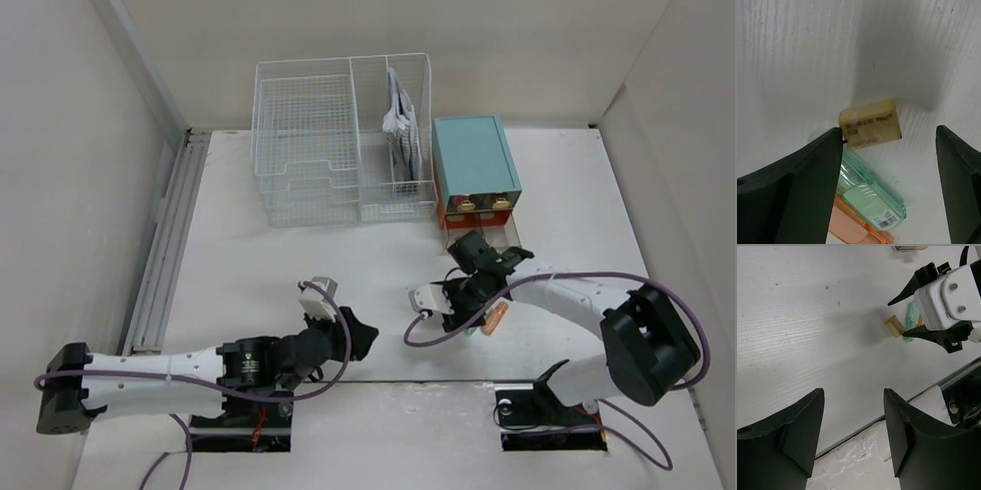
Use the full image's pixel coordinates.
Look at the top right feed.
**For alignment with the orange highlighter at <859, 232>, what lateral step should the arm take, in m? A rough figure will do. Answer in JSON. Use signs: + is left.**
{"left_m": 0.02}

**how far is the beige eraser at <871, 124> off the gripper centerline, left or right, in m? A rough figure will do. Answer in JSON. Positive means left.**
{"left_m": 0.01}

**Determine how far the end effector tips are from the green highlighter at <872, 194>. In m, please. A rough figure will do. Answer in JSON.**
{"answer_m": 0.05}

